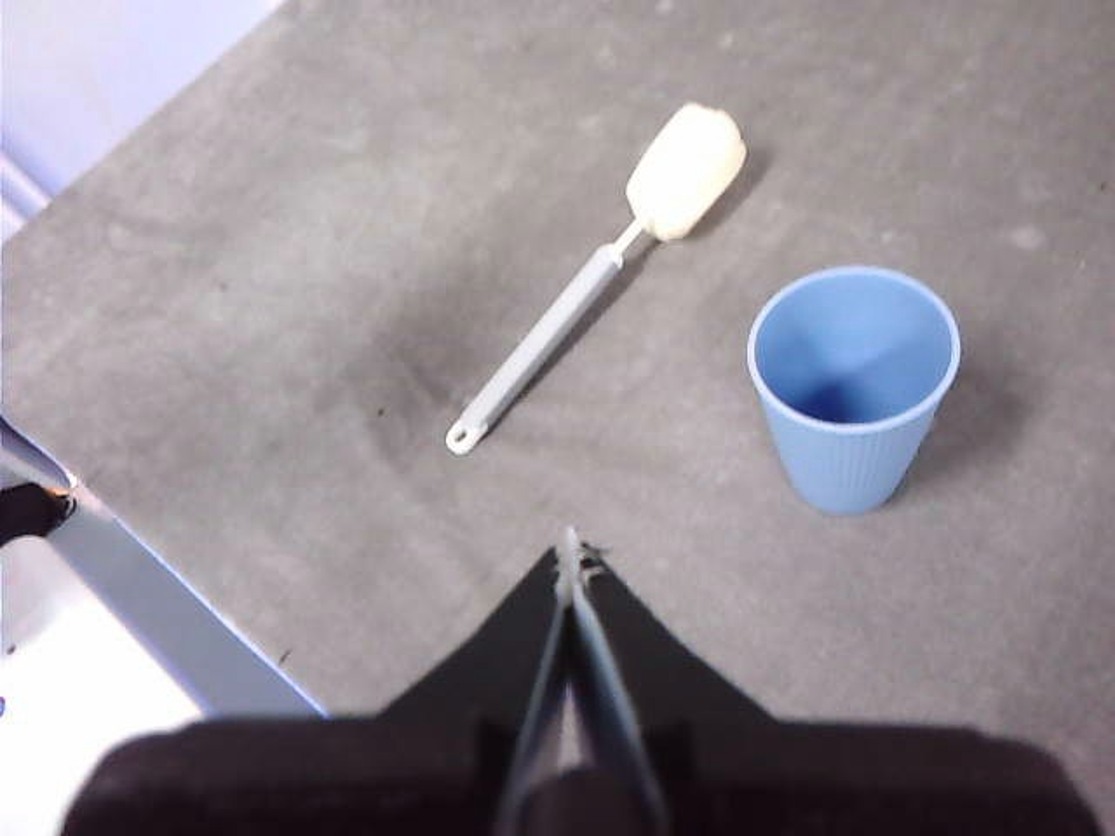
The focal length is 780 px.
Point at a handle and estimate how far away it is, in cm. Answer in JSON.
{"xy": [513, 375], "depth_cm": 48.7}
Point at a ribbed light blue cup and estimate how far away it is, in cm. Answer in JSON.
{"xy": [854, 347], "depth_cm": 37.8}
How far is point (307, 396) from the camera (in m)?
0.536
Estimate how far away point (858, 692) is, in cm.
35.7
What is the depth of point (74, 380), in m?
0.604
